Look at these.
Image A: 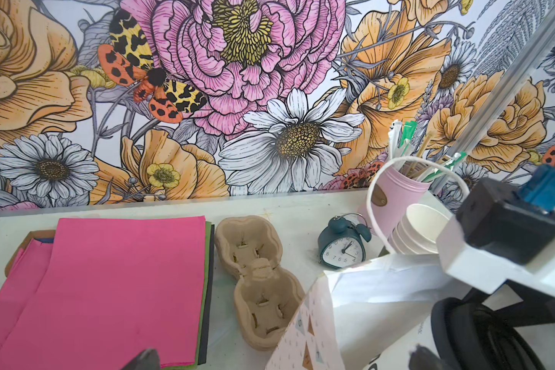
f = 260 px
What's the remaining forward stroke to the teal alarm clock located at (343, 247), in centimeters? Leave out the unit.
34.7
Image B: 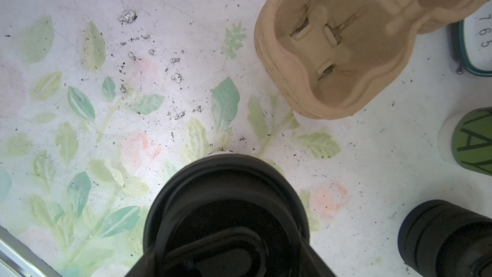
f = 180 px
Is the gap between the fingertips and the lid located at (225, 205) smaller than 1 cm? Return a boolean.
False
